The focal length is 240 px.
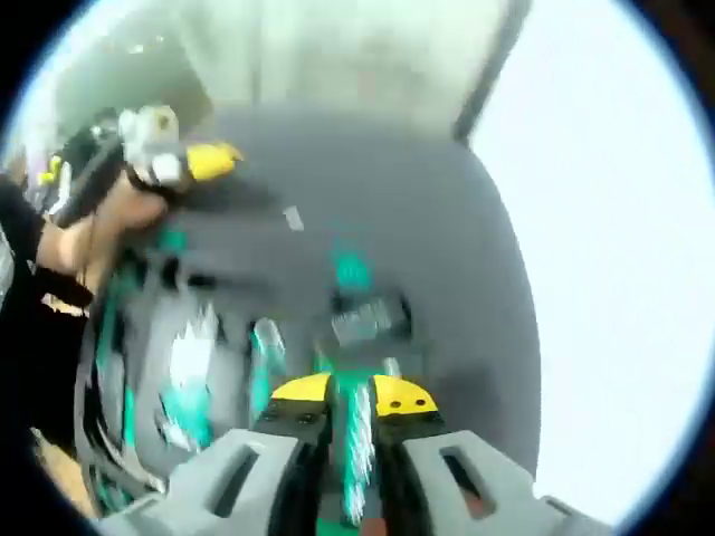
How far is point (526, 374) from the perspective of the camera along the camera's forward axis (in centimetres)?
24.7

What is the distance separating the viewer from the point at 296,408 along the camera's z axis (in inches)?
2.95

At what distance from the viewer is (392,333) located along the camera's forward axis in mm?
217

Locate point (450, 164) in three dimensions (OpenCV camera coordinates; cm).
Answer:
(20.1, -21.8, 43.6)

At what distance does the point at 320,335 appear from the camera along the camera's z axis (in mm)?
203

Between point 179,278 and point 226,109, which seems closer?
point 179,278

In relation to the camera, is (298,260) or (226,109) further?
(226,109)

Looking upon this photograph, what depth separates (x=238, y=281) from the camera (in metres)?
0.209

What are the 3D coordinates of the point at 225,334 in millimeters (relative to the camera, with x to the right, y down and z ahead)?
(-117, 60, 184)

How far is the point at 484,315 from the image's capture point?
277 millimetres

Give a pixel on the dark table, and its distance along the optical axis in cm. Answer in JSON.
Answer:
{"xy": [447, 223], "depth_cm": 34.1}

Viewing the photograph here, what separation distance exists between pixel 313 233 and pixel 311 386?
0.730ft

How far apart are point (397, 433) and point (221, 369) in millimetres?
172

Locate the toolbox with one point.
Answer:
(145,369)

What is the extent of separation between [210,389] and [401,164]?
0.432 m

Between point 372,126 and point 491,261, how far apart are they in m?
0.374

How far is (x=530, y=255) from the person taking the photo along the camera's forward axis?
0.328 meters

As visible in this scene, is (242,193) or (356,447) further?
(242,193)

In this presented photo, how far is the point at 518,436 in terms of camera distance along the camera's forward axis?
0.199m
